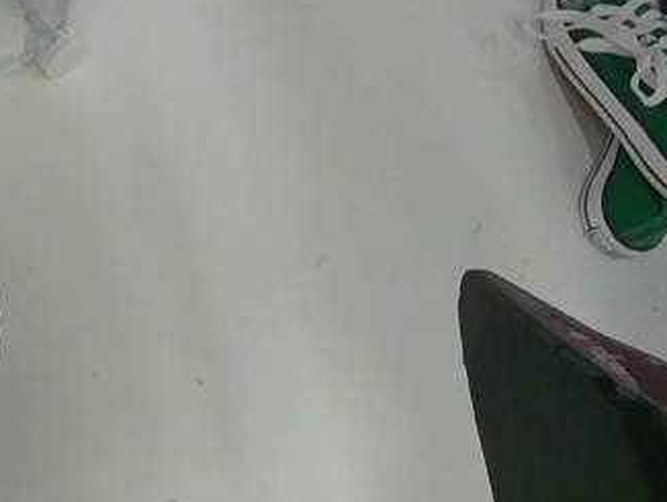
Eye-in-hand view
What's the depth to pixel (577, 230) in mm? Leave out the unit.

645

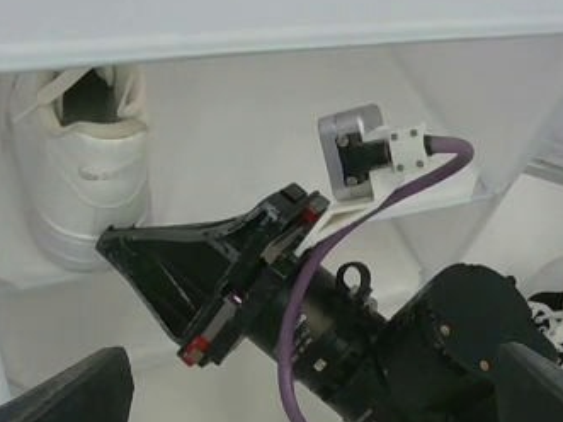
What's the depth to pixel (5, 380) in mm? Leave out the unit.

208

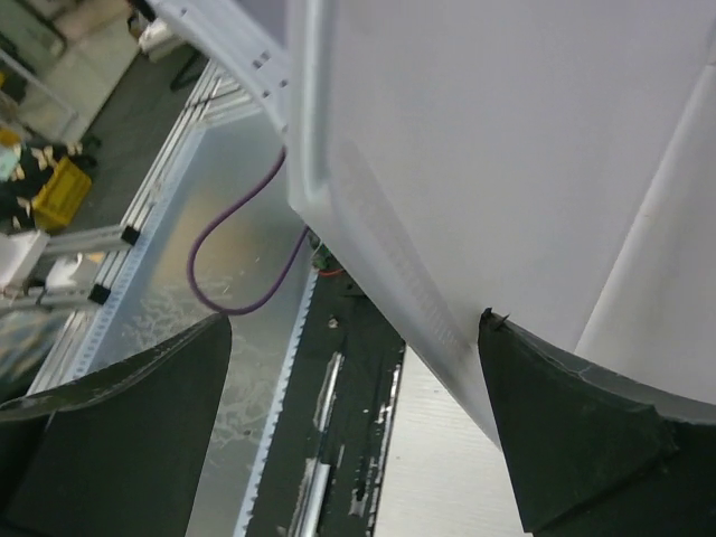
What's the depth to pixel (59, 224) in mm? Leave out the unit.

2461

